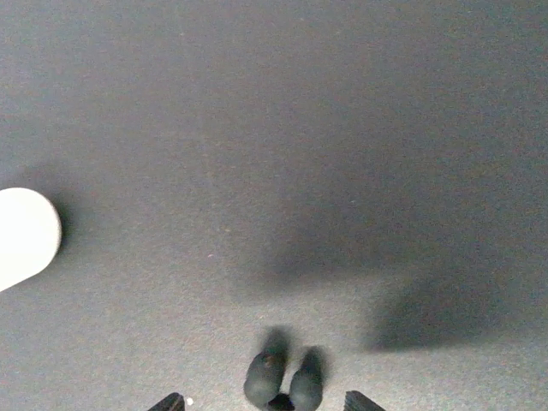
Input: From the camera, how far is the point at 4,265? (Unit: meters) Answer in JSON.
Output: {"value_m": 0.151}
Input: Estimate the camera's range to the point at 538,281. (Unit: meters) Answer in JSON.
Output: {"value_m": 0.113}
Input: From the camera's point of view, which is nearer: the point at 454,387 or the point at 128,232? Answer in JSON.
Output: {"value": "point at 454,387"}
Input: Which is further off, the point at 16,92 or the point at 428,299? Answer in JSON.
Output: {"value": "point at 16,92"}
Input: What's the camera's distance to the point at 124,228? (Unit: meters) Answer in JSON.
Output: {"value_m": 0.157}
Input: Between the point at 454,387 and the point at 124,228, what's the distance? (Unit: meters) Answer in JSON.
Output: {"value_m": 0.136}
